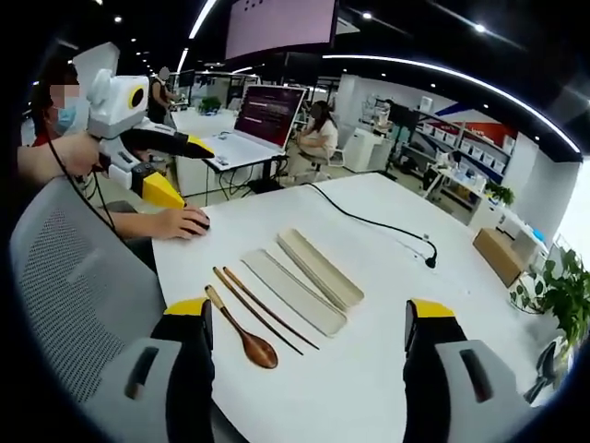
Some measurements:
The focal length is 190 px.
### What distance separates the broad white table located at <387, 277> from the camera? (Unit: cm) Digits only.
41.1

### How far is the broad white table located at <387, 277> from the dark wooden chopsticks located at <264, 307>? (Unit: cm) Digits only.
28.4

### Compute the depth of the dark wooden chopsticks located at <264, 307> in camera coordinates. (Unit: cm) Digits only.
29.9

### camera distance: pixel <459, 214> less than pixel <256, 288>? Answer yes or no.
no

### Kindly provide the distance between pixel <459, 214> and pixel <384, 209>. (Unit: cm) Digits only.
319.9

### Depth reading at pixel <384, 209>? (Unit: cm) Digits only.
71.6

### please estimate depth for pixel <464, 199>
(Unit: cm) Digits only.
320.2

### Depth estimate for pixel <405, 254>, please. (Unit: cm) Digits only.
49.7

